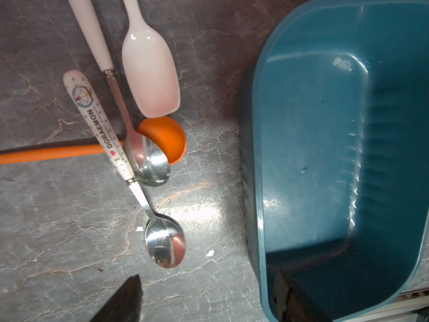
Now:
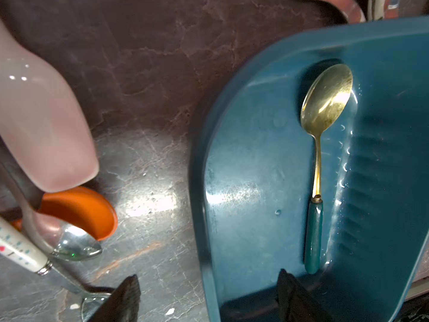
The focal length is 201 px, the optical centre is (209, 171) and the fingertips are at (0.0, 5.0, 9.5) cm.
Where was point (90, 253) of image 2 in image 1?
[158, 181]
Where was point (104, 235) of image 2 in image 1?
[176, 159]
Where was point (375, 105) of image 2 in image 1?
[382, 78]
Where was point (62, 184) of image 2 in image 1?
[156, 112]
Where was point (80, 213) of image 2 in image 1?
[163, 138]
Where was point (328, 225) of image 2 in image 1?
[350, 190]
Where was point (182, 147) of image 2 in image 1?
[232, 103]
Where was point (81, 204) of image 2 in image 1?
[164, 132]
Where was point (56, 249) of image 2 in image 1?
[139, 169]
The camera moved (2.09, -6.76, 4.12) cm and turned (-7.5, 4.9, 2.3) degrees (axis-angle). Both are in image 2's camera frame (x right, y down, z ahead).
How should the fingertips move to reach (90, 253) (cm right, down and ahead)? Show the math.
Match in image 1: (158, 181)
Lens distortion: small
Corrected for the turn = (158, 181) rotated by (7.5, -4.9, -2.3) degrees = (139, 157)
Disparity in y = 157 - 253 = -96 px
Pixels from centre = 157 - 171 = -14 px
Depth = (focal length · move down - pixels from centre · move ahead) / disparity = (201 · (-6.76) - (-14) · 4.12) / (-96) = (-1358.76 - (-57.68)) / (-96) = -1301.08 / (-96) = 13.6 cm
Right of the camera ≈ -8.1 cm
Down from the camera ≈ 5.2 cm
From the fingertips = (right, down, depth) - fingertips = (-8.1, 5.2, 13.6) - (0.0, 5.0, 9.5) = (-8.1, 0.2, 4.1) cm
Is that point where the fingertips would close? no
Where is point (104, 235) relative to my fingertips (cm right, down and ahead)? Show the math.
Match in image 1: (176, 159)
Lens distortion: small
Corrected for the turn = (176, 159) rotated by (7.5, -4.9, -2.3) degrees = (156, 134)
Disparity in y = 134 - 235 = -101 px
Pixels from centre = 134 - 171 = -37 px
Depth = (focal length · move down - pixels from centre · move ahead) / disparity = (201 · (-6.76) - (-37) · 4.12) / (-101) = (-1358.76 - (-152.44)) / (-101) = -1206.32 / (-101) = 11.9 cm
Right of the camera ≈ -6.1 cm
Down from the camera ≈ 3.6 cm
From the fingertips = (right, down, depth) - fingertips = (-6.1, 3.6, 11.9) - (0.0, 5.0, 9.5) = (-6.1, -1.4, 2.4) cm
Is that point where the fingertips would close? no
